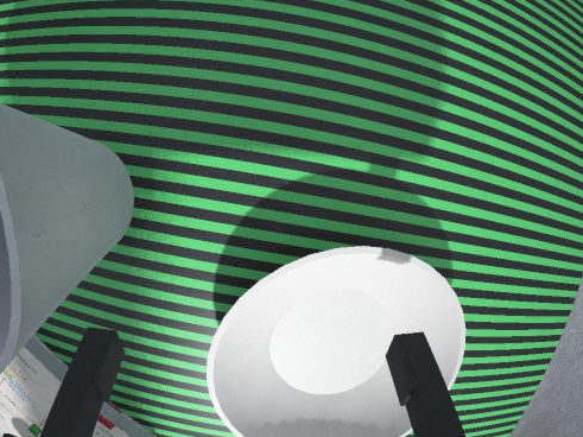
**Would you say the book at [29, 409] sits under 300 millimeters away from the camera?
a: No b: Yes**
b: Yes

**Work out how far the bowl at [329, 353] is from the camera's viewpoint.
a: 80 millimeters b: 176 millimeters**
b: 176 millimeters

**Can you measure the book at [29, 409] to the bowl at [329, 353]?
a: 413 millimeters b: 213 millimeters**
b: 213 millimeters

